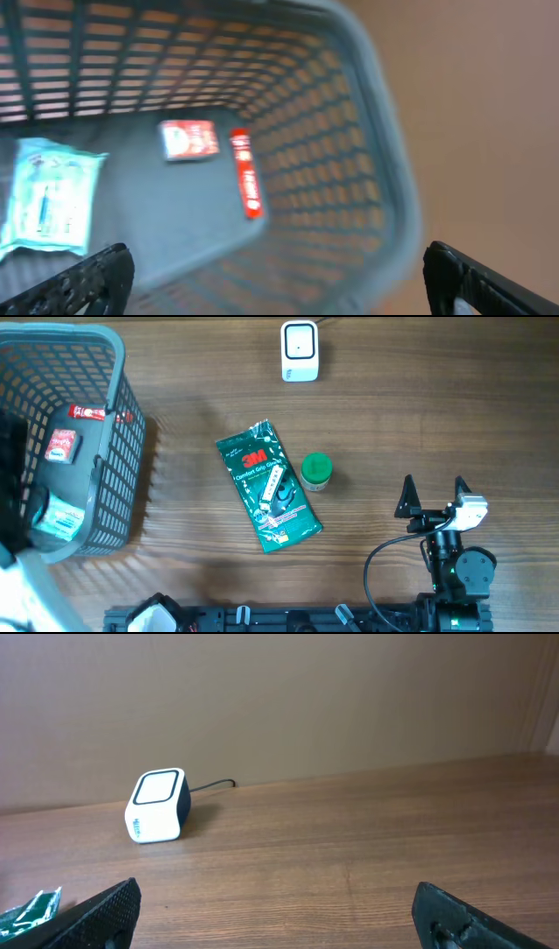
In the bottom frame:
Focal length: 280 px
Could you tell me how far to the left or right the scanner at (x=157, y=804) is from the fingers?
Maybe 198 millimeters left.
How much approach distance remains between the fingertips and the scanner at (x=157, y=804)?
Estimated 339 millimeters.
